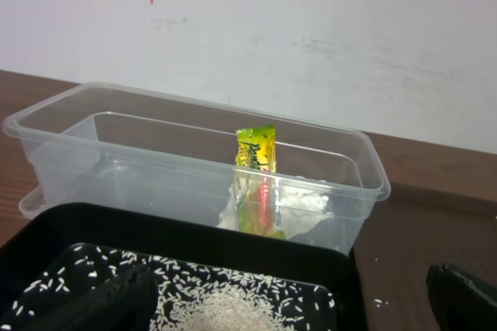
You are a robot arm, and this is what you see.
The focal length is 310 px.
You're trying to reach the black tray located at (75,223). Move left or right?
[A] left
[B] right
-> A
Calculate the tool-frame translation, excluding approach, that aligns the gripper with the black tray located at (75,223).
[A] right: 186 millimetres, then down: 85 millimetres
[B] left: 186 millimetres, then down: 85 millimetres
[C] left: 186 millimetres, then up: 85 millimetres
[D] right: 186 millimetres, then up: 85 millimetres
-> B
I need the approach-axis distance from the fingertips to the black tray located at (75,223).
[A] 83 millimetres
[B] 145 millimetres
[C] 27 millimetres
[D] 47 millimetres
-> B
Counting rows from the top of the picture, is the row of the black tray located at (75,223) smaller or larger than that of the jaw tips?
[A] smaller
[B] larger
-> A
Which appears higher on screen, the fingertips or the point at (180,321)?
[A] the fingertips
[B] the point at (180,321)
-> A
